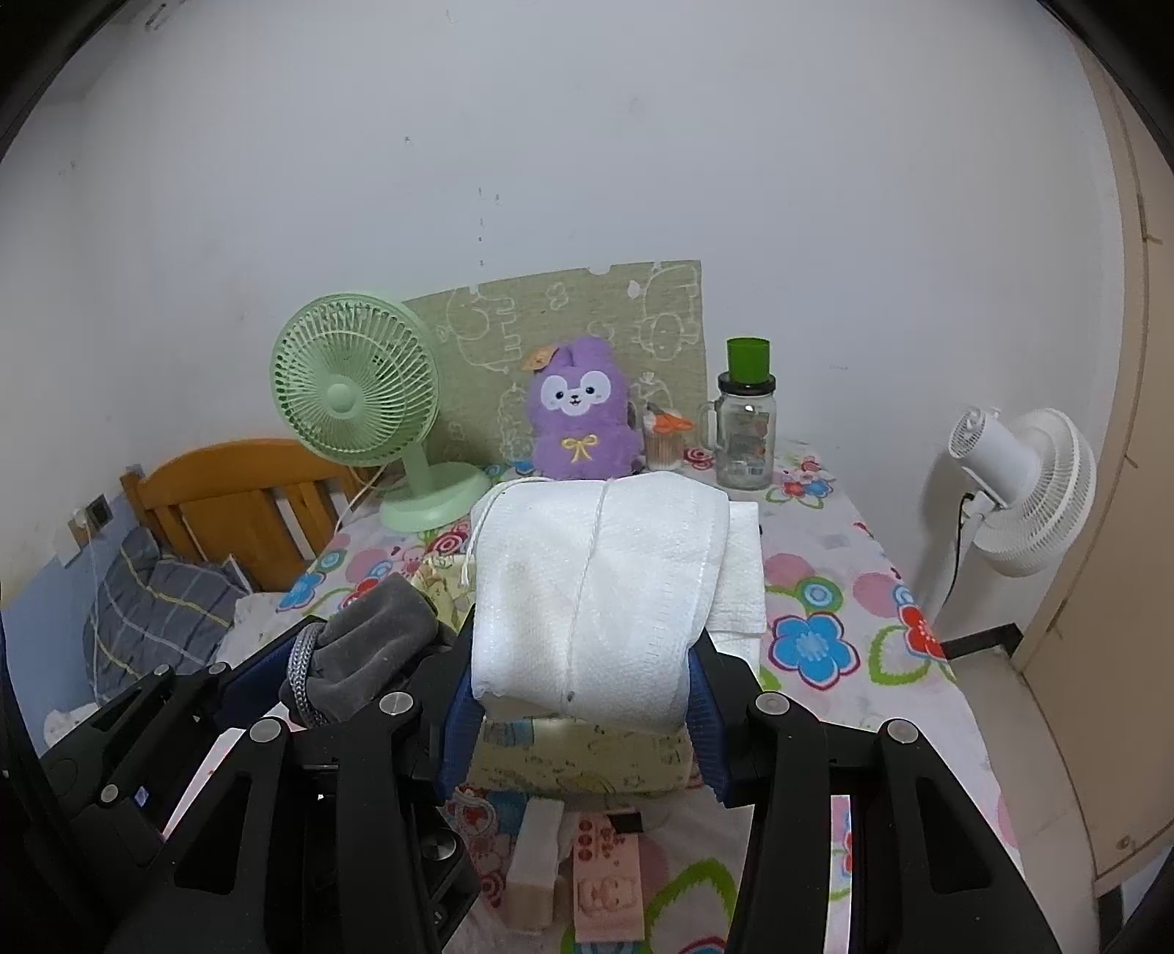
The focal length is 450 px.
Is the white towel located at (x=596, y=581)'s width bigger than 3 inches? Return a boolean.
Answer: false
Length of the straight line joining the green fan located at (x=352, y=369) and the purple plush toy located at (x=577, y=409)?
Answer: approximately 10.8 inches
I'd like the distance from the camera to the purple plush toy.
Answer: approximately 22.0 inches
